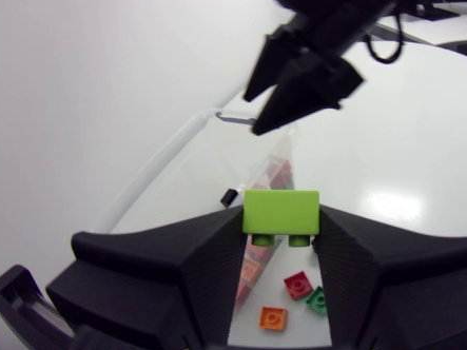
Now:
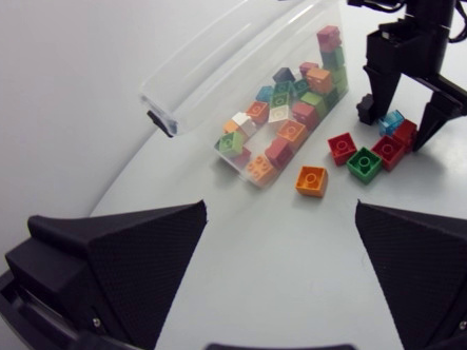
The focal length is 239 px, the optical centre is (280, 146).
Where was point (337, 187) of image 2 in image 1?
[297, 318]
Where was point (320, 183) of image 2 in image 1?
[282, 321]
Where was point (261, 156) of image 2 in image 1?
hidden
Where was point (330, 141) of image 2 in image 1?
[286, 281]
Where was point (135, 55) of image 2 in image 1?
[77, 159]
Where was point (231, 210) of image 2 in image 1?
hidden
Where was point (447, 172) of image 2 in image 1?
hidden
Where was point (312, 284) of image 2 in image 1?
out of view
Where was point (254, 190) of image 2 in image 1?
hidden
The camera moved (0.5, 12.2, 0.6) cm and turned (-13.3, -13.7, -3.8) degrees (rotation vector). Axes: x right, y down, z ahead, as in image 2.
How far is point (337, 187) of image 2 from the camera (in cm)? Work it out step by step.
In image 1: (297, 318)
Lens distortion: too large to triangulate
Depth by eye ≈ 29.1 cm
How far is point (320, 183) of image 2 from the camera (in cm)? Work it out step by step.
In image 1: (282, 321)
Lens distortion: too large to triangulate
Depth by eye ≈ 27.8 cm
